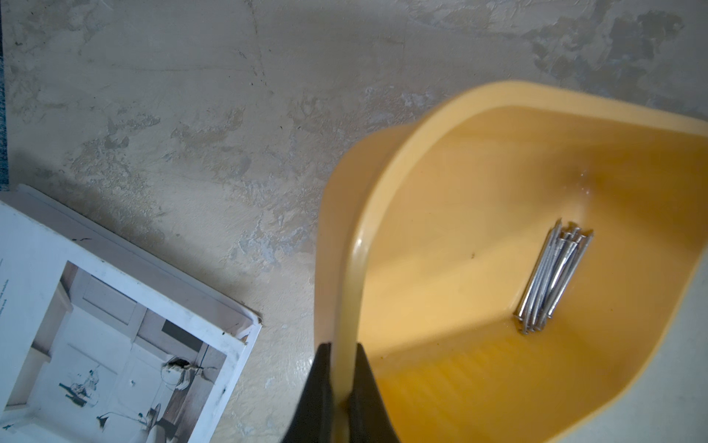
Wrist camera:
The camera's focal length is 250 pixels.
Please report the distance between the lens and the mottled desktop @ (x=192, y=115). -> 234 millimeters
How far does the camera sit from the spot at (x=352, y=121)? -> 229 millimeters
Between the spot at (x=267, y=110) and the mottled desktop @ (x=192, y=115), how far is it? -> 72 millimeters
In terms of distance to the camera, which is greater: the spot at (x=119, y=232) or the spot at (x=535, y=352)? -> the spot at (x=119, y=232)
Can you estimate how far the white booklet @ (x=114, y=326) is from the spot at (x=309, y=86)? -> 246 millimeters
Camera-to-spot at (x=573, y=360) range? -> 198 millimeters
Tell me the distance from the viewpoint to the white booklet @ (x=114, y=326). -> 194 millimeters
